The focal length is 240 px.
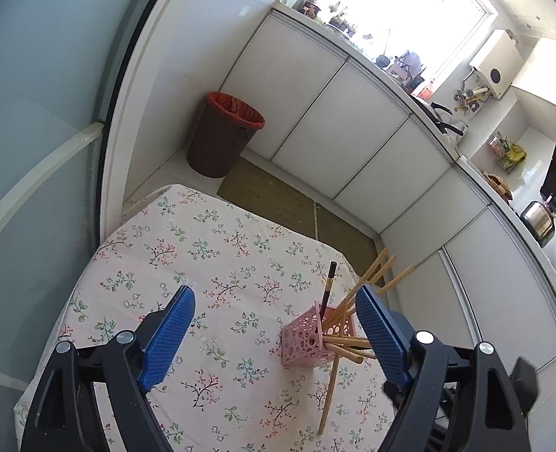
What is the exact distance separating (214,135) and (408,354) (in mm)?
919

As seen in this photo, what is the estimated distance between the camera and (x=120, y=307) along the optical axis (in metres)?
0.26

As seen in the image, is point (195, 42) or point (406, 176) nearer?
point (195, 42)

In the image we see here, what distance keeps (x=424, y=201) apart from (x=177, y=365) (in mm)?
1366

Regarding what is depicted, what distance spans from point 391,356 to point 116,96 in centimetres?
28.8

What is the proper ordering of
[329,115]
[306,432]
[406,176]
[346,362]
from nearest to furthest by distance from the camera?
[306,432] < [346,362] < [329,115] < [406,176]

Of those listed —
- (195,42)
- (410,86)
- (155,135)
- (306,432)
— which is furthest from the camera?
(410,86)

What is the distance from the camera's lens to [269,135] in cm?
111.7

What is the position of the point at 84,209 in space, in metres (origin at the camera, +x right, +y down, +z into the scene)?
(-0.259, -0.023, 0.243)

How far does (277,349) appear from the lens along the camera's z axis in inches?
14.10

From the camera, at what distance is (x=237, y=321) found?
0.35 meters

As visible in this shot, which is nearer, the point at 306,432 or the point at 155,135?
the point at 306,432

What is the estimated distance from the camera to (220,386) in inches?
10.52

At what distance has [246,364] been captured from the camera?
1.026ft

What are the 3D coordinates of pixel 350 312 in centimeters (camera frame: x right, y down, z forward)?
(11.6, 13.8, 35.1)

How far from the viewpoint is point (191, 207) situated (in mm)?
455

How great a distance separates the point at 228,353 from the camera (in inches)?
12.23

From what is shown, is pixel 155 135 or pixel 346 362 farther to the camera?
pixel 155 135

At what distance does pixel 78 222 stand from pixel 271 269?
1.161ft

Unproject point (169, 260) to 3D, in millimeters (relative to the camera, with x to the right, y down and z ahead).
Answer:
(-176, 56, 359)

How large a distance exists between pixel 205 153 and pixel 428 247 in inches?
44.00

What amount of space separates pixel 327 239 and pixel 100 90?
1.14 meters

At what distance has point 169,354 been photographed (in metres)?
0.08
